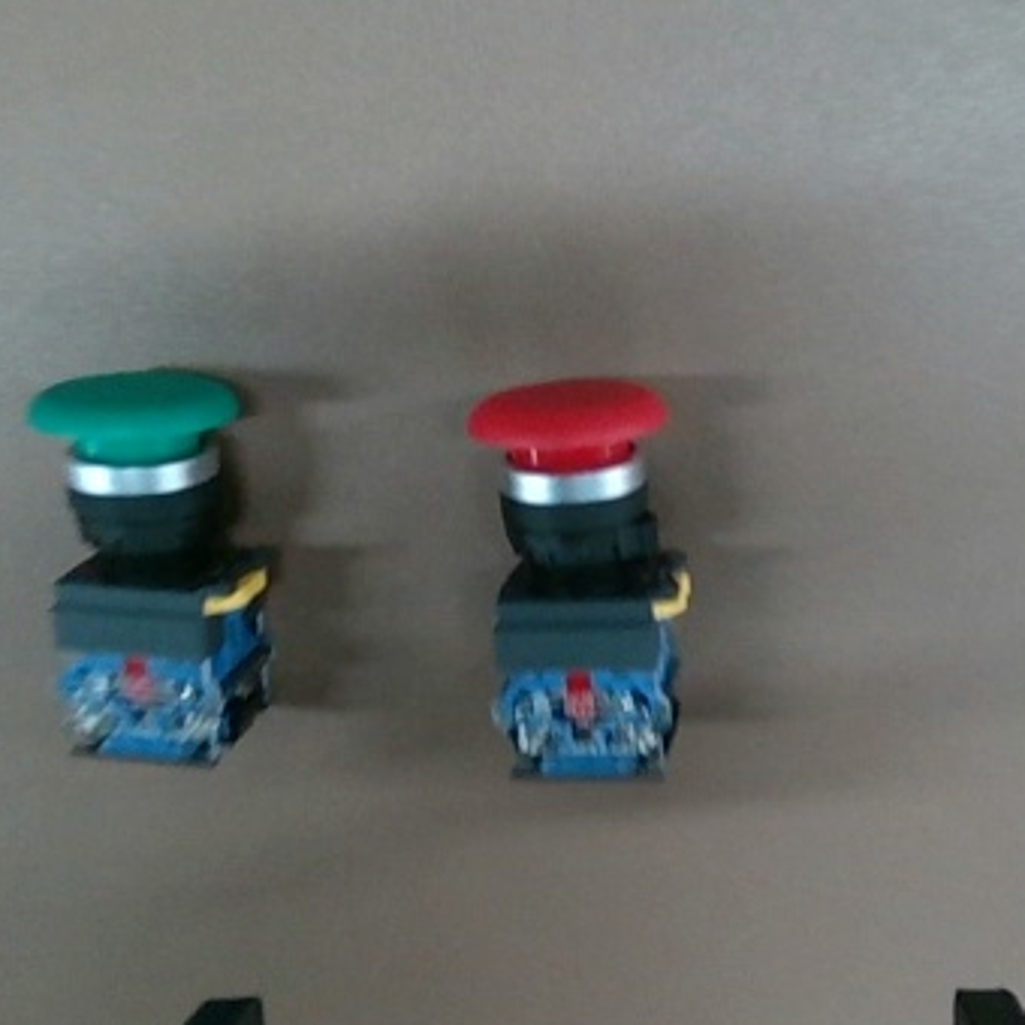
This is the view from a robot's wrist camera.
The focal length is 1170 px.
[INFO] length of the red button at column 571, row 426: 0.04 m
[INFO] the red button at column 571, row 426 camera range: 0.22 m
